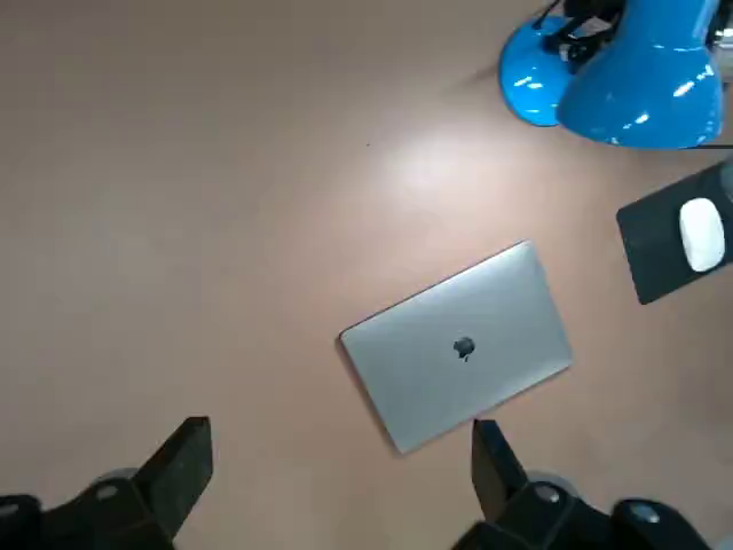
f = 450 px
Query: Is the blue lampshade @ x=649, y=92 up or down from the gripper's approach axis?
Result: Up
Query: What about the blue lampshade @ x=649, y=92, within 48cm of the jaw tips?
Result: Yes
